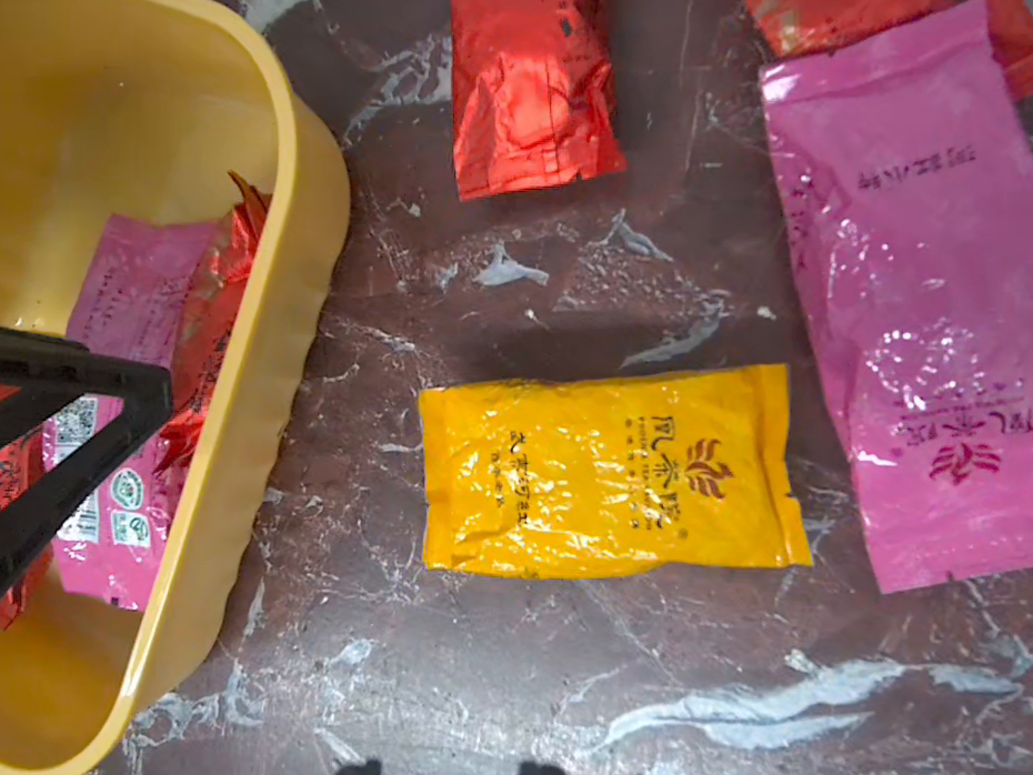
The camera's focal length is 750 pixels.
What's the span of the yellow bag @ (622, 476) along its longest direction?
roughly 4 inches

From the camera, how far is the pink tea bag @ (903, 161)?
roughly 8 inches

